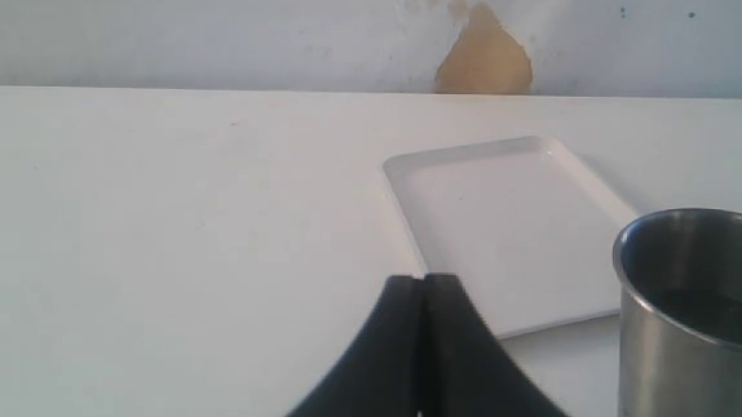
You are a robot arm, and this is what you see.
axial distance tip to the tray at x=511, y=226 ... 35 centimeters
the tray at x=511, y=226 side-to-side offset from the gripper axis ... right by 8 centimeters
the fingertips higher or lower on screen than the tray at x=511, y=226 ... lower
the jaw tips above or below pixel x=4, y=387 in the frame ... above
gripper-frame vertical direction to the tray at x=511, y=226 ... down
